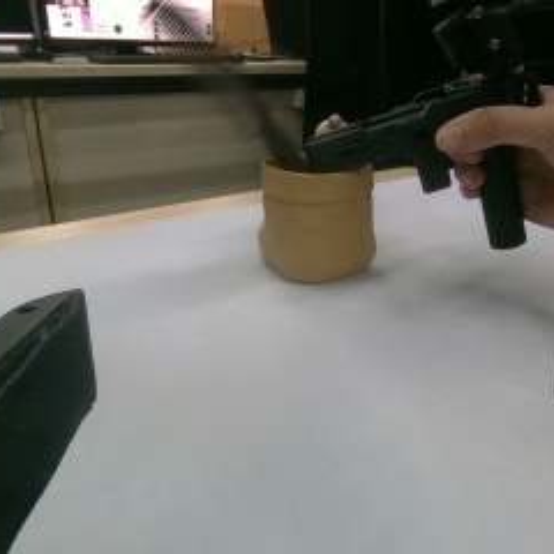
Jaw opening for the tan cup @ (317, 238) (cm)? No need to be exact.
Answer: 8 cm
Depth estimate for the tan cup @ (317, 238), please. Use cm. No need to be exact.
Answer: 33 cm
